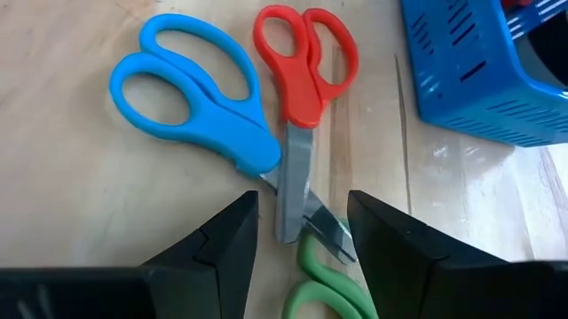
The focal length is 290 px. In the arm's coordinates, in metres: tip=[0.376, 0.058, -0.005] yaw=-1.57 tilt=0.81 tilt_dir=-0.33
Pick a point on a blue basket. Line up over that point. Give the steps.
Blue basket: pixel (480, 72)
Spot straight below the gripper: (309, 208)
Gap right in the image ≈ 0.066 m
Gap up in the image ≈ 0.056 m
Image right, in the arm's axes = (cos(yaw), sin(yaw)) = (cos(-1.57), sin(-1.57)) = (0.001, -1.000)
Image up, in the arm's axes = (-sin(yaw), cos(yaw)) = (1.000, 0.001)
Move = gap right * image right + gap up * image up = 0.066 * (0.001, -1.000) + 0.056 * (1.000, 0.001) = (0.056, -0.066) m
Target = tip + move = (0.376, 0.058) + (0.056, -0.066) = (0.432, -0.008) m
Length of the move = sqrt(0.056^2 + (-0.066)^2) = 0.087 m
Lined up before moving (within 0.02 m)? 0.087 >= 0.02, so no
